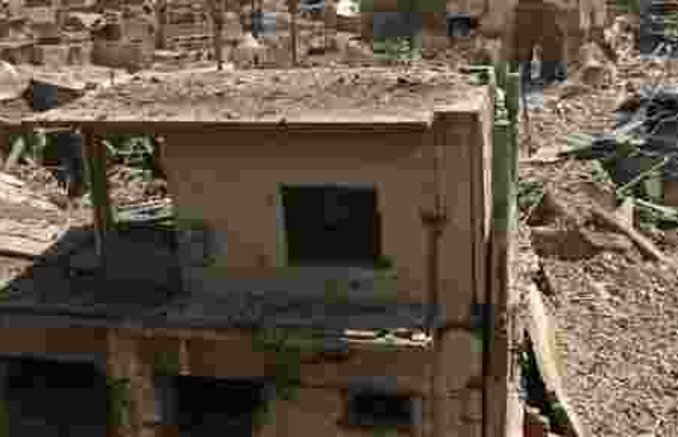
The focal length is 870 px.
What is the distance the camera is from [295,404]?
35.3 feet

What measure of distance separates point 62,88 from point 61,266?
2489 centimetres

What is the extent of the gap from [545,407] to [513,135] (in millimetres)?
6024

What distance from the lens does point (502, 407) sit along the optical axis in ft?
32.8

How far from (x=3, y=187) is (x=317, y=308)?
19.9 meters

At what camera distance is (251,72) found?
12671 millimetres

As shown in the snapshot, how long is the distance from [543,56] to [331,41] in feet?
64.5

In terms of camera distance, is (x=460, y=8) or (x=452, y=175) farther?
(x=460, y=8)

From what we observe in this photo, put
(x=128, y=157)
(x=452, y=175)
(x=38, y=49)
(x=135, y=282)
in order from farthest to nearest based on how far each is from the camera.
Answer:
(x=38, y=49)
(x=128, y=157)
(x=135, y=282)
(x=452, y=175)

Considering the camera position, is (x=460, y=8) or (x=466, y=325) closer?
(x=466, y=325)

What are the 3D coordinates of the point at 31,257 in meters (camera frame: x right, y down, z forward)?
(-4.61, 0.57, 13.03)

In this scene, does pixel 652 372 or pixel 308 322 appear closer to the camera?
pixel 308 322

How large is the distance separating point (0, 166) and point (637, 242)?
21.7 metres

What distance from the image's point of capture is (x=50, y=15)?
2521 inches

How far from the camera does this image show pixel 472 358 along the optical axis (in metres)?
9.93

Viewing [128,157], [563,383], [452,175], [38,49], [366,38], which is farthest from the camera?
[366,38]

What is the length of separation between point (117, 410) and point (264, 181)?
12.4 feet

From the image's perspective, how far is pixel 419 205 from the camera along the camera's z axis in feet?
31.7

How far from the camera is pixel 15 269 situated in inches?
498

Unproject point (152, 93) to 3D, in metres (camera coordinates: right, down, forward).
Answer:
(-2.45, -1.65, 11.38)

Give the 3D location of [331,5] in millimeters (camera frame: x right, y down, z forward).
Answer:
(-628, -17627, 71172)

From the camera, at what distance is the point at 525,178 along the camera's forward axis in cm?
2350

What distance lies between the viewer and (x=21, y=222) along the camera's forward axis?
14.8 m
